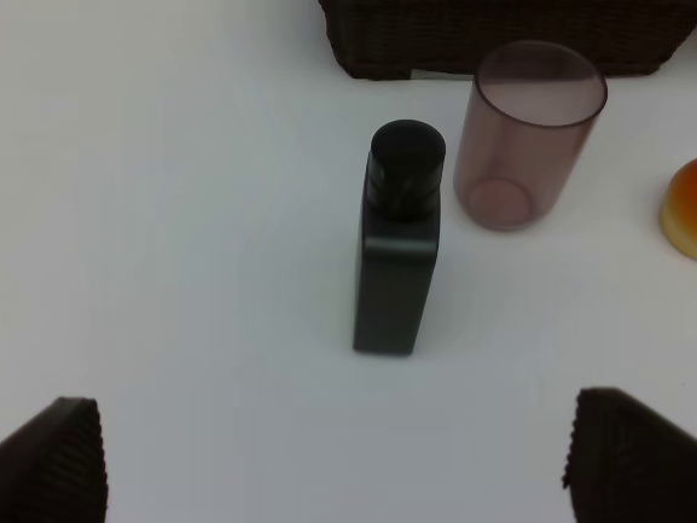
Q1. Let me know the length of the mauve cup. (in millimeters)
A1. 106

Q2. Is it the mauve cup or the dark pump bottle that's farther from the camera?
A2. mauve cup

Q3. How wide is the mauve cup, so I know how far to open the claw, in millimeters?
A3. 62

Q4. the dark pump bottle how wide
(in millimeters)
A4. 33

